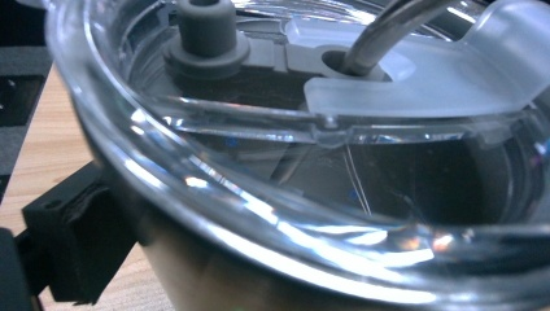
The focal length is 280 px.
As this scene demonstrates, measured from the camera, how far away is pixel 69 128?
0.762 feet

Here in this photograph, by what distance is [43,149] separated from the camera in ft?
0.71

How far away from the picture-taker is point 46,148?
217 mm

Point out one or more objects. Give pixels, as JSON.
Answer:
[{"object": "clear lid", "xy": [292, 161]}, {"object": "metal straw", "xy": [382, 33]}]

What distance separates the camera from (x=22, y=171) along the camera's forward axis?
0.659ft

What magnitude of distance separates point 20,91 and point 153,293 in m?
1.37

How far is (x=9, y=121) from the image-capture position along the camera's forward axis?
39.75 inches

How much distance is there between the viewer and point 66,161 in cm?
21.2

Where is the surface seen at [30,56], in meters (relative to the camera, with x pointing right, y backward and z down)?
(-1.100, -1.257, -0.448)

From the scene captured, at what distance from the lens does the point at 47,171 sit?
0.668ft

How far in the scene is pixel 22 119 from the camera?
1021 millimetres

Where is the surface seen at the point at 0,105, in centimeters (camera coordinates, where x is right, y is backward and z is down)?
(-102.8, -104.8, -18.8)
